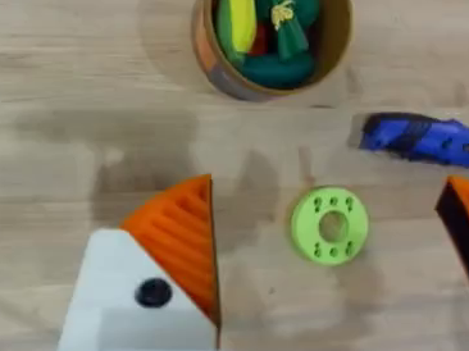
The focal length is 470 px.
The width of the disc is 0.096m.
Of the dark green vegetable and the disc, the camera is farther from the disc.
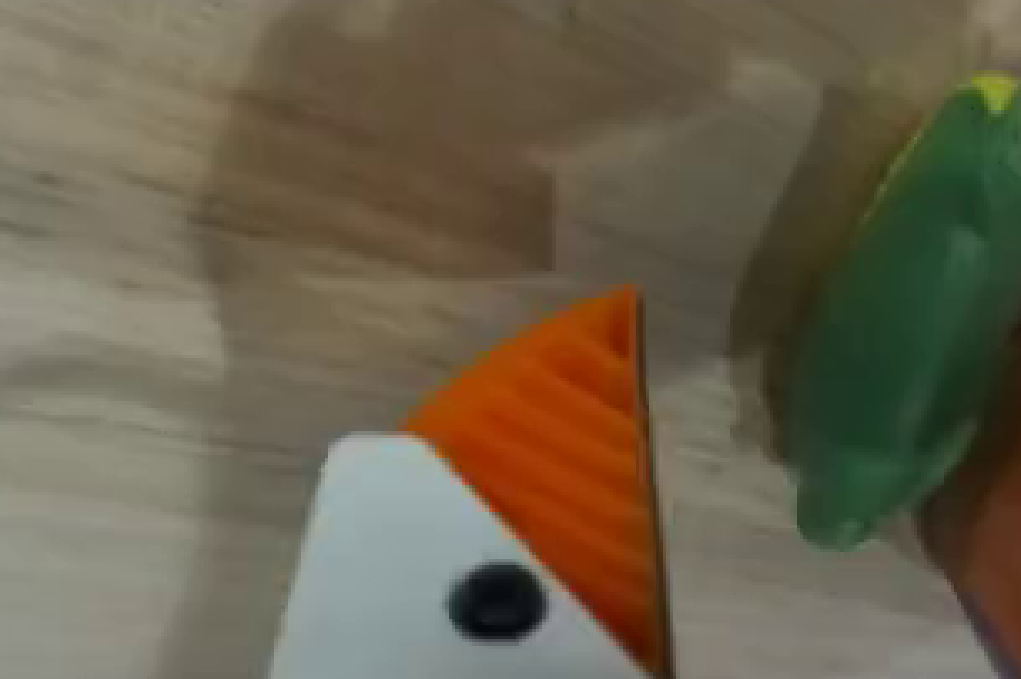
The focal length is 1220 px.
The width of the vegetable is 0.037m.
